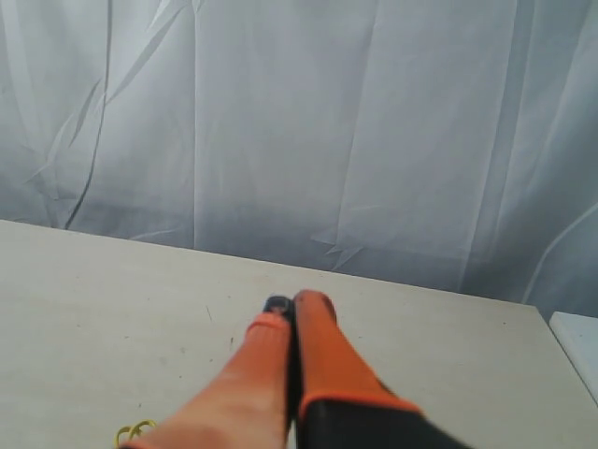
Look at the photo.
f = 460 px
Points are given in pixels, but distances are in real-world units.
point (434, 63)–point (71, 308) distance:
566 mm
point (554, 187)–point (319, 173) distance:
347 mm
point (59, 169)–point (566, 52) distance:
788 mm
